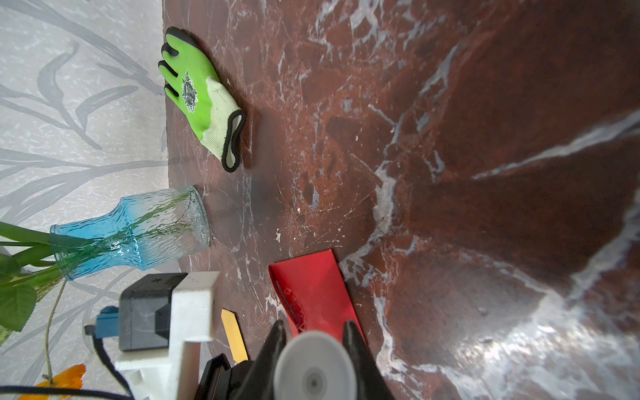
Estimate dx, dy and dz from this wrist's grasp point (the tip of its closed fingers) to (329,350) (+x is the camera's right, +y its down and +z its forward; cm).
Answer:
(0.5, -0.5, -2.1)

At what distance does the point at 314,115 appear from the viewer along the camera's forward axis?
16.2cm

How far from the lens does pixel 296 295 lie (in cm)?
22.7

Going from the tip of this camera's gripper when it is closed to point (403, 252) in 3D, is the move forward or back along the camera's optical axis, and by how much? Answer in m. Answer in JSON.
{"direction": "forward", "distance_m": 0.037}

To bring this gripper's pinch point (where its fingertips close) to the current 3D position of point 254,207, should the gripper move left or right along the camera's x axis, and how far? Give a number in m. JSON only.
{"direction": "left", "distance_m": 0.068}

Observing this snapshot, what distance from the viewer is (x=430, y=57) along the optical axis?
0.101 metres

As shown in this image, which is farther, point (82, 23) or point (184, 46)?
point (82, 23)

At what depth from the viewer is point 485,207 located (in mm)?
98

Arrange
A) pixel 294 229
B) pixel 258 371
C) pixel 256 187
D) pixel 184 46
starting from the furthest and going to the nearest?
1. pixel 184 46
2. pixel 256 187
3. pixel 294 229
4. pixel 258 371

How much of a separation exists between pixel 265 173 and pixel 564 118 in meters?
0.202

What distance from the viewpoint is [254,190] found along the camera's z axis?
10.06 inches

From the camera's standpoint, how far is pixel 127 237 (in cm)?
34.8

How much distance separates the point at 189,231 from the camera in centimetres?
40.2

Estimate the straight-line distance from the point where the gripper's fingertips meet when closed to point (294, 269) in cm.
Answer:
12.9

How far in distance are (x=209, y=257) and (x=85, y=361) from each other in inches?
22.32

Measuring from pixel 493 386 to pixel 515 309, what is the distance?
1.69 inches

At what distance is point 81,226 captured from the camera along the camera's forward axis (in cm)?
33.7

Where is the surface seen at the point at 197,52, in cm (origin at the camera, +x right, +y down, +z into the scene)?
(-13.5, -16.3, 26.5)

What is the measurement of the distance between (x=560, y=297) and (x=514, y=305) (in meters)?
0.015

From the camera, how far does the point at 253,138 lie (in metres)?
0.232

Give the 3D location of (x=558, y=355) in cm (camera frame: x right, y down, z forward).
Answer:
(9.9, 5.7, 9.0)

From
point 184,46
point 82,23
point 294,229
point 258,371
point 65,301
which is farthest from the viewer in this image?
point 65,301

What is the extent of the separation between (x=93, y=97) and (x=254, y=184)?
1.408 feet

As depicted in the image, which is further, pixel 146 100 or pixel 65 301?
pixel 65 301

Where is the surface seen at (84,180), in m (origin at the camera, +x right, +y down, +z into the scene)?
(-0.549, -0.047, 0.541)

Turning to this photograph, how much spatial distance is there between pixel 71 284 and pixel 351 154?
1016mm

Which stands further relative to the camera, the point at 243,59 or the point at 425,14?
the point at 243,59
